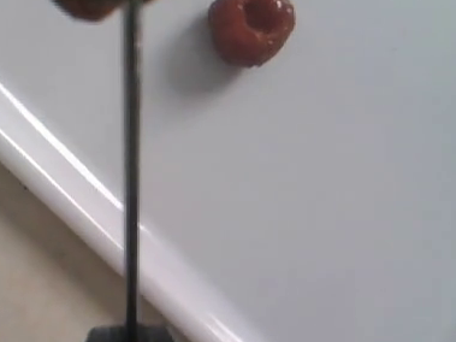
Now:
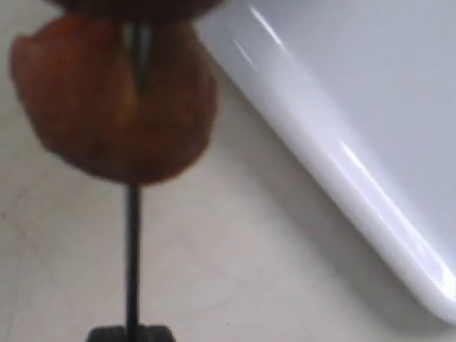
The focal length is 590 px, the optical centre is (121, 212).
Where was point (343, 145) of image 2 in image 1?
[216, 314]
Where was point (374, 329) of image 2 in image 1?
out of view
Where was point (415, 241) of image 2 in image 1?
out of view
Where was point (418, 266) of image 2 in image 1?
out of view
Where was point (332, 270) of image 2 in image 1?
out of view
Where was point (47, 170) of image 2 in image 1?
out of view
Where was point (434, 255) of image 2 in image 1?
out of view
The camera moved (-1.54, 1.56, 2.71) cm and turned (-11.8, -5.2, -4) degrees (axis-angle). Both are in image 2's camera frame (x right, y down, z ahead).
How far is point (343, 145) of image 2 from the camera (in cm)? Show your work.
Same point in image 1: (216, 314)
Lens distortion: small
Without the rotation = (216, 314) rotated by (11.8, 5.2, 4) degrees = (267, 200)
Shift in x = 267 - 343 = -76 px
Pixels from centre = 267 - 121 = 146 px
Depth = (focal length * move right - pixels from centre * move ahead) / shift = (590 * (-1.54) - 146 * 2.71) / (-76) = (-908.6 - 395.66) / (-76) = -1304.26 / (-76) = 17.2 cm
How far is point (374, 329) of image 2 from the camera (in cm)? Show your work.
Same point in image 1: out of view, so can't triangulate
Depth by eye ~ 20.0 cm
